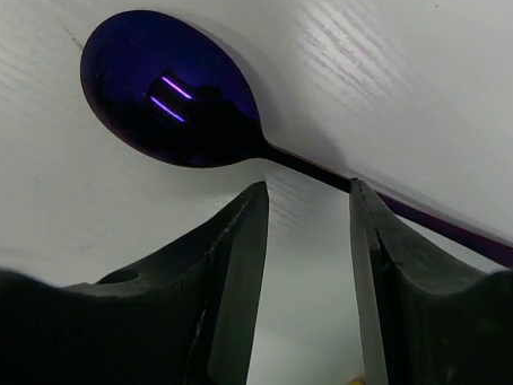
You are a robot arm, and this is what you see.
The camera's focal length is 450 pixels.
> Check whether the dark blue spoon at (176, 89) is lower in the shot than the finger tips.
No.
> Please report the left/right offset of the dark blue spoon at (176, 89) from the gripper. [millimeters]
Left: 36 mm.
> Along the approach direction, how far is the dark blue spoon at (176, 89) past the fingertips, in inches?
0.3 in.
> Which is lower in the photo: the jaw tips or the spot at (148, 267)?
The spot at (148, 267).
